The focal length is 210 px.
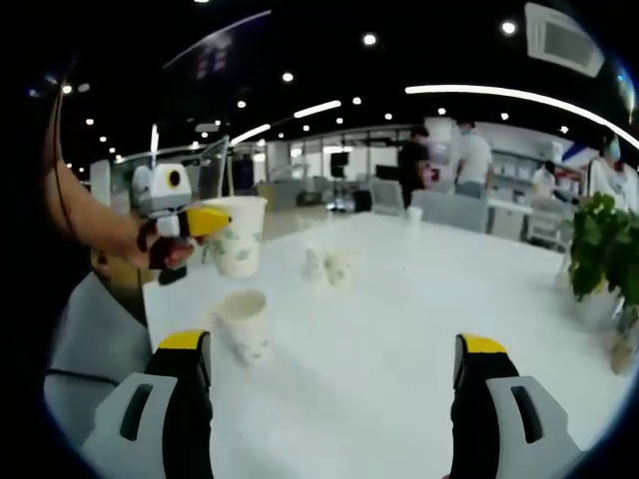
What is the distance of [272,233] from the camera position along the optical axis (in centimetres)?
377.6

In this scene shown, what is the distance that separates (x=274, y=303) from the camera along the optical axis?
0.42 metres

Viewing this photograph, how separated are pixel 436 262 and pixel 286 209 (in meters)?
5.42

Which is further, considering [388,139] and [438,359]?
[388,139]

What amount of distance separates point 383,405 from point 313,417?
0.09 meters

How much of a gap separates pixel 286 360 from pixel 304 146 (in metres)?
6.23

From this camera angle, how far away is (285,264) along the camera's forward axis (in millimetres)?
603

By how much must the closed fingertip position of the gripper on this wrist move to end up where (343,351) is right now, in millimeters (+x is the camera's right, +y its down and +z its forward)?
(11, 113, 167)

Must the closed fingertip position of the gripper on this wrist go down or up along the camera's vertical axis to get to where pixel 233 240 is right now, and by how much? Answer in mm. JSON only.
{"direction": "up", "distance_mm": 57}

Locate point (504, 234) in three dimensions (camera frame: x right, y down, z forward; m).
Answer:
(2.171, -0.109, 1.957)

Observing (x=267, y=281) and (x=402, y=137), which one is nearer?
(x=267, y=281)

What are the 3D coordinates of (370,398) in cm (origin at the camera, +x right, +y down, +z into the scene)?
(5.2, 19.7, 21.0)

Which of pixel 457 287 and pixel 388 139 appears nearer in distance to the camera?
pixel 457 287

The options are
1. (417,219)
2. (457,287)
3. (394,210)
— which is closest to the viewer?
(457,287)

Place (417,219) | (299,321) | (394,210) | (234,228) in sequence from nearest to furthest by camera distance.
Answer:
(234,228) → (299,321) → (417,219) → (394,210)

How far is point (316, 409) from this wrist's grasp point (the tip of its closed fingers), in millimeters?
165

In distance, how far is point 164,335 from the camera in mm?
282

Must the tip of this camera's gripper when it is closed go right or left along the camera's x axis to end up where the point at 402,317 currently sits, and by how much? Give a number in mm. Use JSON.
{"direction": "right", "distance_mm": 127}

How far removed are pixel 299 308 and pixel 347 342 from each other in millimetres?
132

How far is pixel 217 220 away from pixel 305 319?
0.26 meters

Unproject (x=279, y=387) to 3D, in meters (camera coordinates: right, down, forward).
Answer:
(-0.067, 0.193, 0.227)

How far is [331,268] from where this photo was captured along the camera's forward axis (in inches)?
18.93

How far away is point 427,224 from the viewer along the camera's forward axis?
105.0 centimetres

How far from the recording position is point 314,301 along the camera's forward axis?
16.89 inches

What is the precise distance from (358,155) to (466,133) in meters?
4.21

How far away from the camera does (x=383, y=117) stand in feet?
16.28

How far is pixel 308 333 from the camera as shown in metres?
0.34
